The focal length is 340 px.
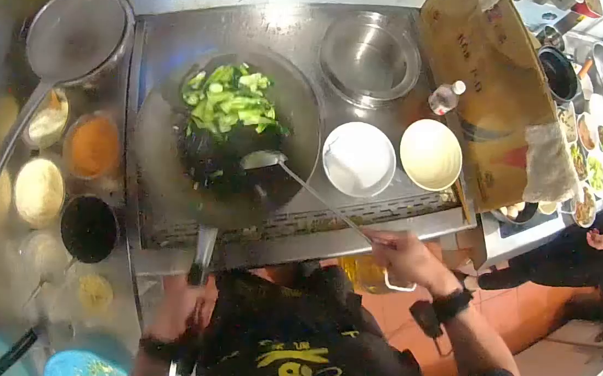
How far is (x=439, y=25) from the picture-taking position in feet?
3.032

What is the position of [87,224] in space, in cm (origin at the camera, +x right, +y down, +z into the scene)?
(-50.8, 10.0, 68.3)

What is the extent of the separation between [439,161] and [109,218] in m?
0.873

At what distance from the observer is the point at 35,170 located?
2.288 feet

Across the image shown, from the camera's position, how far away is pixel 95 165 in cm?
71.6

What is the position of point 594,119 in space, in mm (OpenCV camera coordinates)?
(1282, -253, 1030)

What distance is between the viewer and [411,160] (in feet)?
2.838

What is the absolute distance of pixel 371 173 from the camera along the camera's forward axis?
88.3cm

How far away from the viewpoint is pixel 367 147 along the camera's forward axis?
87.5 cm

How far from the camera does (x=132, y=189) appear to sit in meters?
0.775

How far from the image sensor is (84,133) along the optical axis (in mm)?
701

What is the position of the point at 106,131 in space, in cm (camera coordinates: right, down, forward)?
(-48.1, -12.7, 72.0)

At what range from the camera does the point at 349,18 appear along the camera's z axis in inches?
38.99

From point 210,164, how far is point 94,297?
18.05 inches
